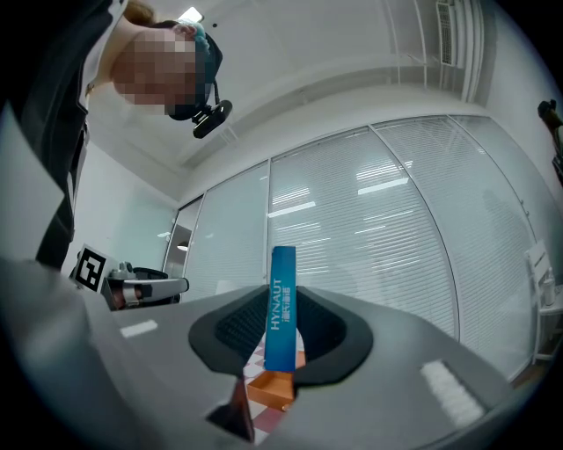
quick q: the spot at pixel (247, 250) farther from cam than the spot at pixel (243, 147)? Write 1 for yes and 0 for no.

0

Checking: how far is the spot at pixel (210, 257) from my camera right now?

3.8 ft.

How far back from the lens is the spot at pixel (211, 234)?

4.2 ft.

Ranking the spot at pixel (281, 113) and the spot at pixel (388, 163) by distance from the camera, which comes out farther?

The spot at pixel (281, 113).

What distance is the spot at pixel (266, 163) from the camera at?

4.6 ft.

